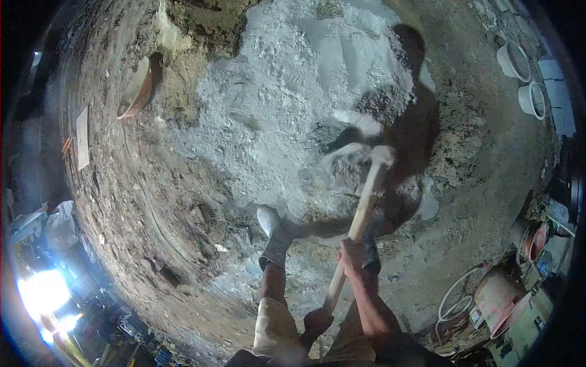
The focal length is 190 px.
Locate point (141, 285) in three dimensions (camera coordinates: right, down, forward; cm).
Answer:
(-170.1, 115.7, 129.9)

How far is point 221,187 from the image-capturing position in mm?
907

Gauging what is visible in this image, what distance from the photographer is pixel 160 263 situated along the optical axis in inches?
44.18

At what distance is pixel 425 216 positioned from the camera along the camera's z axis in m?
0.82

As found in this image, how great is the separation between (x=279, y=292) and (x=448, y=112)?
109.4cm

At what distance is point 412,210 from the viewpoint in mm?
825

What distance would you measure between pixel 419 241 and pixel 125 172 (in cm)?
204.3

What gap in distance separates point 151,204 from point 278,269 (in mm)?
997

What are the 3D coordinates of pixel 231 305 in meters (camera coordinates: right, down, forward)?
(-0.481, 0.943, 1.148)

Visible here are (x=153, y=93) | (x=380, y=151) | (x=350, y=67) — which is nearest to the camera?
(x=380, y=151)

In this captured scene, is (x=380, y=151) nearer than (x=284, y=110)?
Yes

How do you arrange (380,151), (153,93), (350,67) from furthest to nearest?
(153,93) → (350,67) → (380,151)

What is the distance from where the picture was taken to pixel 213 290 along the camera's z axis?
1.13 m

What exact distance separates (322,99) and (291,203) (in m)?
0.46

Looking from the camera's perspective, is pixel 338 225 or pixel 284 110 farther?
pixel 338 225

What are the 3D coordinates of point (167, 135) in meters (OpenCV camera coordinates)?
(-0.747, -0.269, 0.893)

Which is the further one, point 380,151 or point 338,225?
point 338,225

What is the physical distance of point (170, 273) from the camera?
1.15 metres

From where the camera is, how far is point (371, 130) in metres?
0.64

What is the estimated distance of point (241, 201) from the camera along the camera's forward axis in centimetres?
91.5

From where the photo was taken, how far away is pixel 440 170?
29.05 inches

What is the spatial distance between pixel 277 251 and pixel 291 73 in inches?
28.38

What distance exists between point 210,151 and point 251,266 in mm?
696
